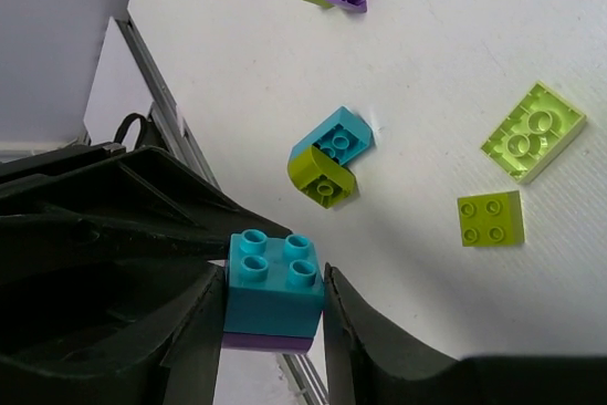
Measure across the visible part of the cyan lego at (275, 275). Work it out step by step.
Actual span ≈ 3.5 cm
Edges: (272, 335), (278, 239)
Span in pixels = √((278 − 272)² + (335 − 239)²) = 96 px
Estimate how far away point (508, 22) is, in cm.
25.7
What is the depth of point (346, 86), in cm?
35.2
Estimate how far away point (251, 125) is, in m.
0.448
